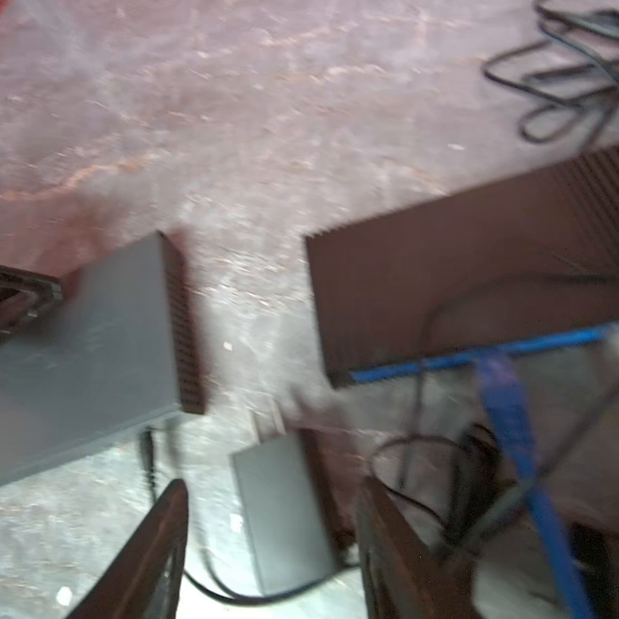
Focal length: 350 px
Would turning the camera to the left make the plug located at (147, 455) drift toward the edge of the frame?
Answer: no
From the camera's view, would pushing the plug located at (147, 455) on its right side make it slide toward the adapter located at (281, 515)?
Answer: no
